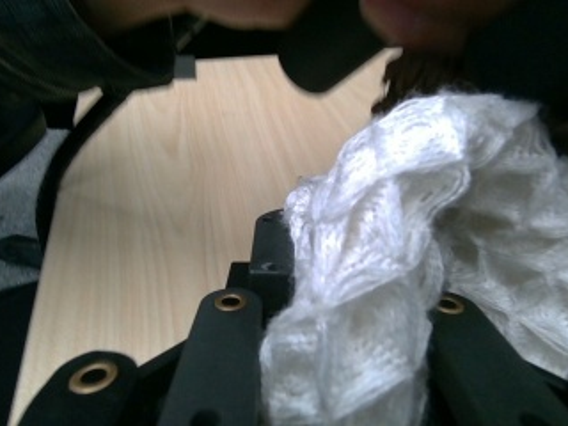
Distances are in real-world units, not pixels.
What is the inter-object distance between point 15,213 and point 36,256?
8.59 inches

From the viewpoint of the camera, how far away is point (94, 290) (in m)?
0.18

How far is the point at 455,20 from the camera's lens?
7.7 cm

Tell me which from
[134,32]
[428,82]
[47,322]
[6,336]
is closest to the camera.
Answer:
[428,82]

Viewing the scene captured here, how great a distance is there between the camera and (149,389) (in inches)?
2.56

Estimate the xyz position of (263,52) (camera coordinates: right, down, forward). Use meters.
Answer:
(-0.020, -0.160, 0.384)

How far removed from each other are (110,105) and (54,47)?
6.3 centimetres

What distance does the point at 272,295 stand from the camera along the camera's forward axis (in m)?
0.08

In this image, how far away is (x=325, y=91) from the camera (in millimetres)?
124

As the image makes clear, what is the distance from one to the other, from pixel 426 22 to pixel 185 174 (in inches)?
7.51

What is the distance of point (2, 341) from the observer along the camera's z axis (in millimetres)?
213

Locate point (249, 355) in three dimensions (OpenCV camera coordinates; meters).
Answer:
(-0.005, 0.022, 0.060)

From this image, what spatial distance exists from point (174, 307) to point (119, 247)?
0.05m

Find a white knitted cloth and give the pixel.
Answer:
[451, 267]

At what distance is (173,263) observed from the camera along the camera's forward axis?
0.20m

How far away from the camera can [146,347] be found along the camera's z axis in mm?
164

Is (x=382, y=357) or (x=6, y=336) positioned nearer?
(x=382, y=357)

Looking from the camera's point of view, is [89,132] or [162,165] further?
[162,165]
